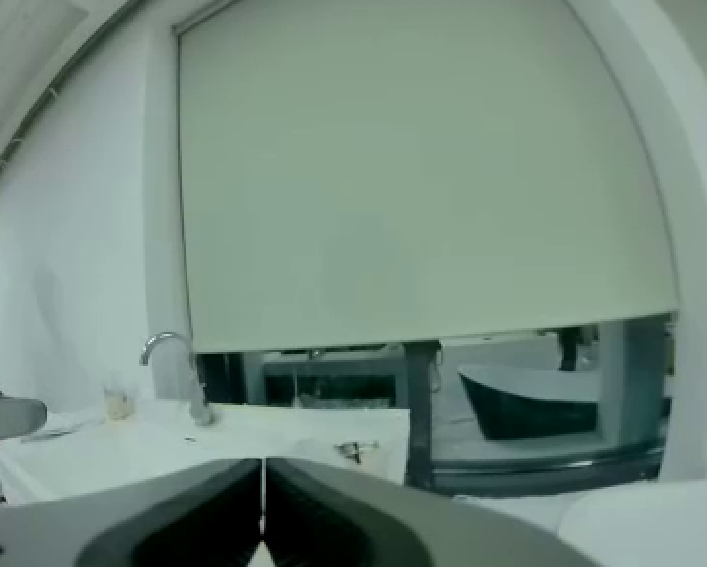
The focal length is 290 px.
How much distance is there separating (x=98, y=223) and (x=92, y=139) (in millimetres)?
454

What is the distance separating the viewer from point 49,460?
0.37m

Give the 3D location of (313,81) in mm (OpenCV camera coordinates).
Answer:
(-100, -684, 903)

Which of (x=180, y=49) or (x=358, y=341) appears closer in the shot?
(x=358, y=341)

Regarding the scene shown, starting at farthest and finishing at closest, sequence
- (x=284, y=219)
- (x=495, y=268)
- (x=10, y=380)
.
(x=10, y=380) > (x=284, y=219) > (x=495, y=268)

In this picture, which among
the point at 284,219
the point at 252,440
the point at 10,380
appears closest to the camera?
the point at 252,440

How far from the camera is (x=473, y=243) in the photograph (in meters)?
0.79

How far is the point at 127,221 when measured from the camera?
823 mm

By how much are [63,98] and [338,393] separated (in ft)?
7.65

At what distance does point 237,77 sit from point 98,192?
72.9cm

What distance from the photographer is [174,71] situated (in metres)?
1.04

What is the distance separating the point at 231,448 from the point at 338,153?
2.817 ft

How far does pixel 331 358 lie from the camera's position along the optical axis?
1.44 metres

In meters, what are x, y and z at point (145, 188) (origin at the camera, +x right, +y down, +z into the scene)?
(-0.700, -0.352, 0.837)

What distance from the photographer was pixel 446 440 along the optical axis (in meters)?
1.23

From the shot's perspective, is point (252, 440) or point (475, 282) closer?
point (252, 440)

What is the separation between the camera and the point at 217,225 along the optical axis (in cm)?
94.9

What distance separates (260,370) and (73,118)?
1720 mm

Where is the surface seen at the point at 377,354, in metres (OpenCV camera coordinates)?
(0.126, 0.344, 1.445)

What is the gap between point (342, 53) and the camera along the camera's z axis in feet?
2.91

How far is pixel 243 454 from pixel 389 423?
322 millimetres

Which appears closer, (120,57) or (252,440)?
(252,440)

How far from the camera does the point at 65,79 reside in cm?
106.9
